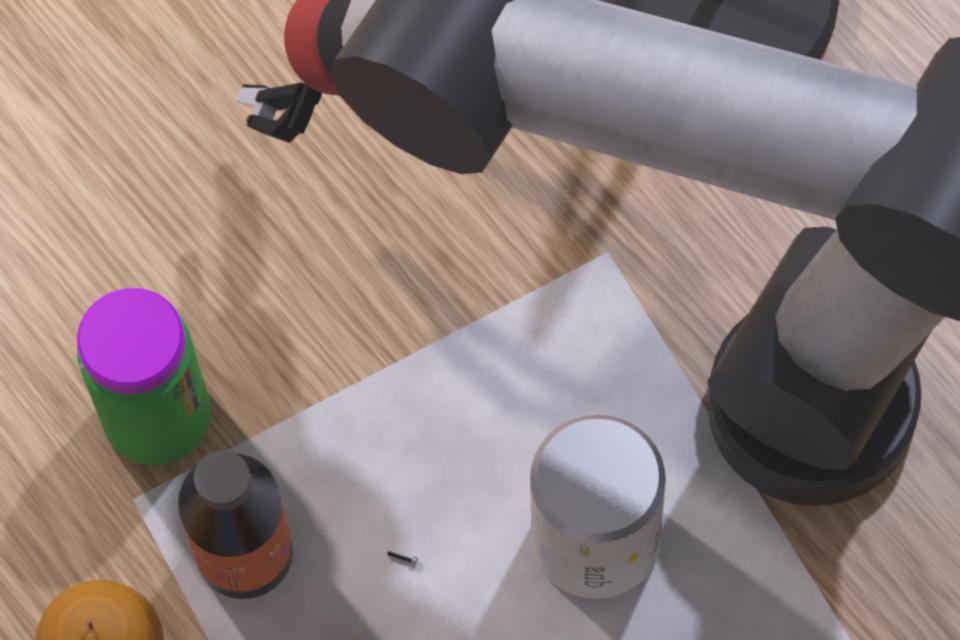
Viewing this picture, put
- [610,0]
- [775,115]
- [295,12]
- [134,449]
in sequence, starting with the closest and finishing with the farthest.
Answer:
[775,115], [295,12], [134,449], [610,0]

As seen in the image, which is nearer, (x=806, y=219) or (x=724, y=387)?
(x=724, y=387)

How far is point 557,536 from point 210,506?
0.620 feet

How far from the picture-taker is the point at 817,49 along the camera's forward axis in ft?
6.200

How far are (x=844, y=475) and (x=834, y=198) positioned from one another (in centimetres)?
34.0

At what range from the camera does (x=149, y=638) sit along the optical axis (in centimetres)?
171.8

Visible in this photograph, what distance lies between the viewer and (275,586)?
178.0 centimetres

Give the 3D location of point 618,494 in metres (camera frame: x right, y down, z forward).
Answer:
(0.075, 0.095, 1.682)

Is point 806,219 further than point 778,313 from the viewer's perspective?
Yes

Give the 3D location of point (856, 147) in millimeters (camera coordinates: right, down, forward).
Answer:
(175, -80, 1442)

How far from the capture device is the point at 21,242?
6.134 feet

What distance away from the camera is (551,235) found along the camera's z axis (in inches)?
73.34

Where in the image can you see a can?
(597, 506)

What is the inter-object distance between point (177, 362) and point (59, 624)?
159 millimetres

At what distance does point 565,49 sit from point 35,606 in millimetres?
507

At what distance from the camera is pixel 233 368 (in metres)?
1.835

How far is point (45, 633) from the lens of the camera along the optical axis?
5.628 ft

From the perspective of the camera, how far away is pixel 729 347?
5.627ft
